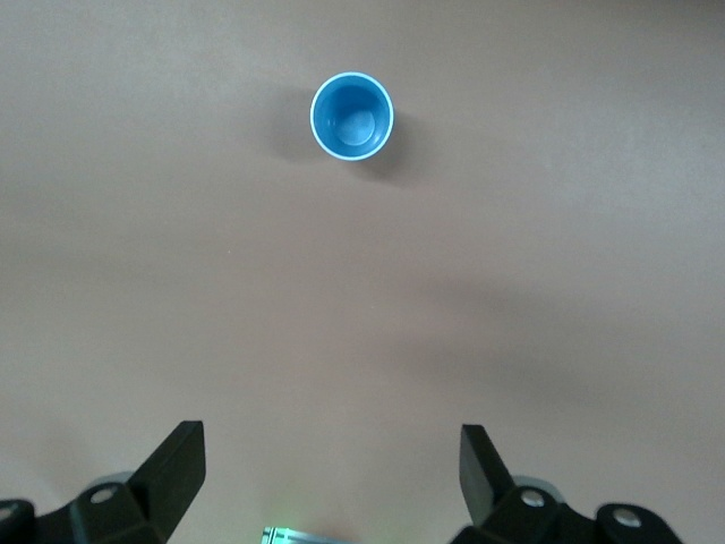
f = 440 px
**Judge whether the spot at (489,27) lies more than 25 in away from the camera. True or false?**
False.

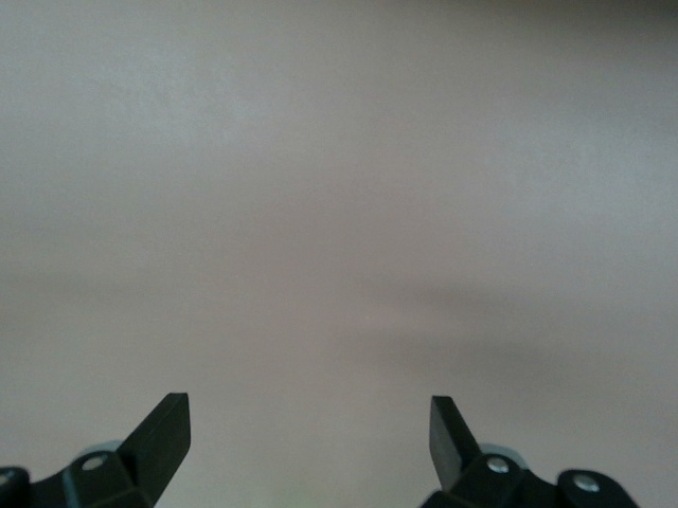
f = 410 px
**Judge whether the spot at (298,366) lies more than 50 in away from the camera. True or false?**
False.

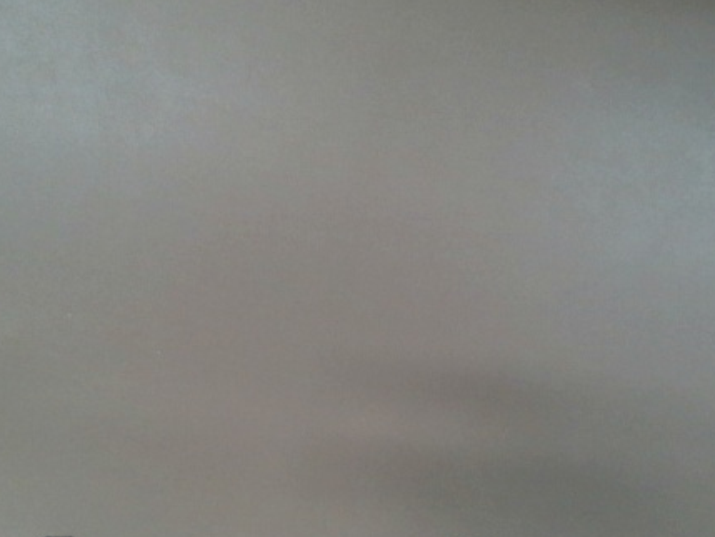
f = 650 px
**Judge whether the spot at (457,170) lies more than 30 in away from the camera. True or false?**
False.

